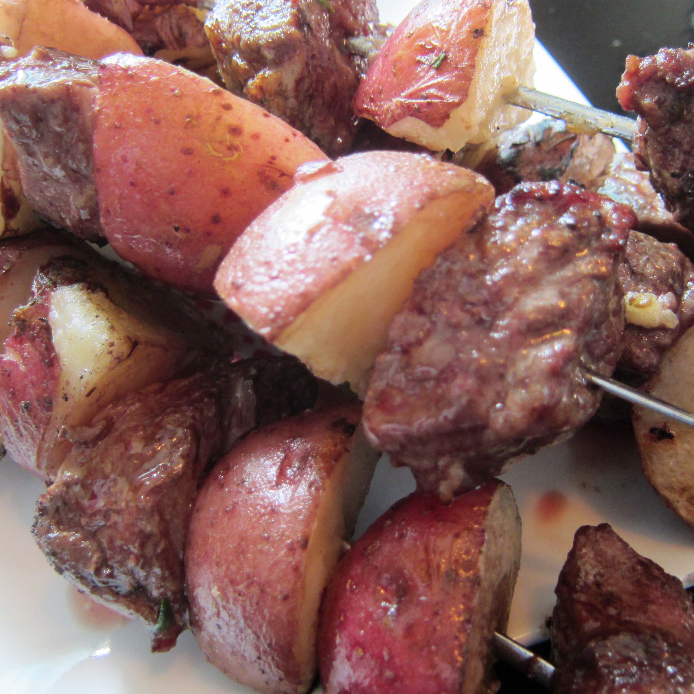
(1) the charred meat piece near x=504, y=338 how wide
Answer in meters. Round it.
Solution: roughly 0.03 m
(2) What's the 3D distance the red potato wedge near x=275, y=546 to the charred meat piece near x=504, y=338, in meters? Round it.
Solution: About 0.05 m.
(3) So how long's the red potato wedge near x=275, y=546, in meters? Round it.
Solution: Around 0.04 m, longest side.
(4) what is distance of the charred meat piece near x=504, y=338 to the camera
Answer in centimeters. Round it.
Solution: The charred meat piece near x=504, y=338 sits about 12 cm away.
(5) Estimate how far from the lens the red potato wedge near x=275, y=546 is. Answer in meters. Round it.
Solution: The depth is 0.14 m.
